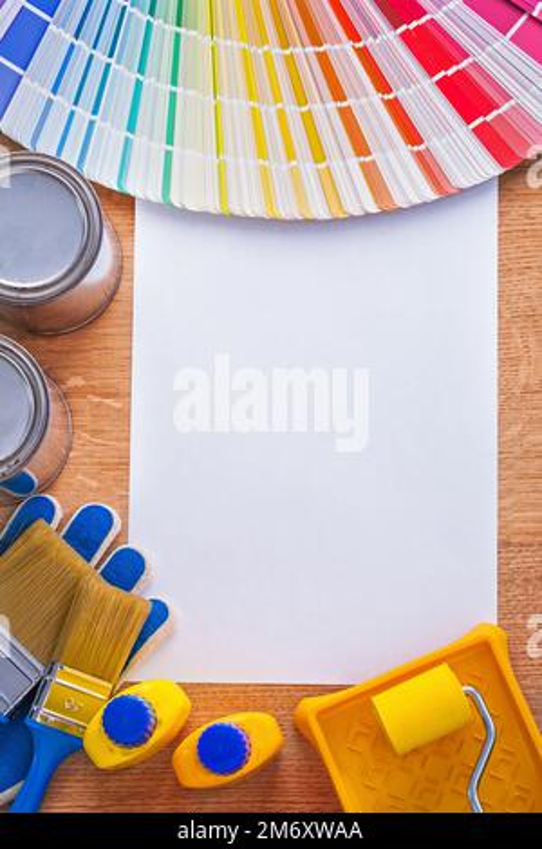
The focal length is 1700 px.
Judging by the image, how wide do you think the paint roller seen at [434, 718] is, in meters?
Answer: 0.065
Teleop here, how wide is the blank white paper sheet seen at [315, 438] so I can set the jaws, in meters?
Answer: 0.210
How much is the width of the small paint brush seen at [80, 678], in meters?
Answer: 0.036
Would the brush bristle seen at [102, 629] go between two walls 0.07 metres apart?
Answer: yes
